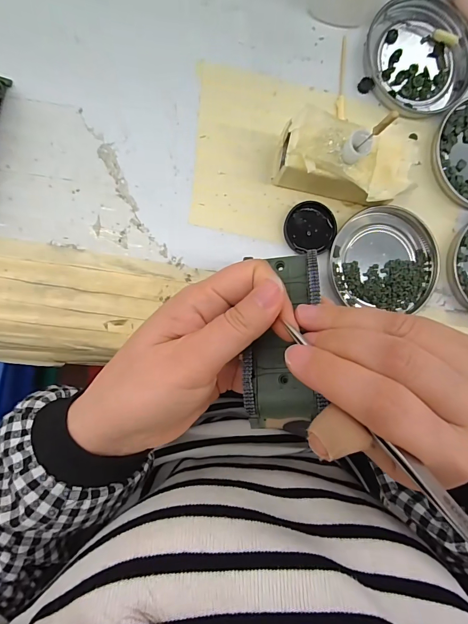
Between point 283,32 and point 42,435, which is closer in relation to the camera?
point 42,435

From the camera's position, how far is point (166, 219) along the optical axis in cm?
23.7

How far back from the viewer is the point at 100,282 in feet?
0.751

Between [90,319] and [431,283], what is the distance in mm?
236

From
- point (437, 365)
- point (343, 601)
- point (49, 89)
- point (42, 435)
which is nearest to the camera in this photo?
point (437, 365)

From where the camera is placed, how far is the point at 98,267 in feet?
0.757

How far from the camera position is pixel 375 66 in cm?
25.0

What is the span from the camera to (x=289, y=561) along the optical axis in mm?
166

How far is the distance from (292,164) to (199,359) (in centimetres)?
13.4

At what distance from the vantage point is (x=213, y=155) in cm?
23.9

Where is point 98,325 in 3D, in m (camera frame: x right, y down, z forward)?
(-0.087, 0.009, 0.228)

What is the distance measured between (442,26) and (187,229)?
0.775ft

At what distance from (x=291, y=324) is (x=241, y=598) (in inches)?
5.09

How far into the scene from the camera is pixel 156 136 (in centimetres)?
23.6

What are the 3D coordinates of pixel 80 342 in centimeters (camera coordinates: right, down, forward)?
(-9.9, 2.0, 22.8)

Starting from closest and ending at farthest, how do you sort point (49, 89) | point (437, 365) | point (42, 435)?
point (437, 365)
point (42, 435)
point (49, 89)

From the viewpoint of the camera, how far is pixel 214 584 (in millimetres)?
158

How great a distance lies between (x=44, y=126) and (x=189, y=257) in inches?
4.75

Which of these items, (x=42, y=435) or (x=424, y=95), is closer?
(x=42, y=435)

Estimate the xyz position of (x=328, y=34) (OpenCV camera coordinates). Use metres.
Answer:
(0.066, -0.191, 0.247)

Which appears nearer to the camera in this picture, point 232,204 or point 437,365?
point 437,365

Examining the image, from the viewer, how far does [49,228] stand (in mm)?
230

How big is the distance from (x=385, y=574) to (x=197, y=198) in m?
0.244
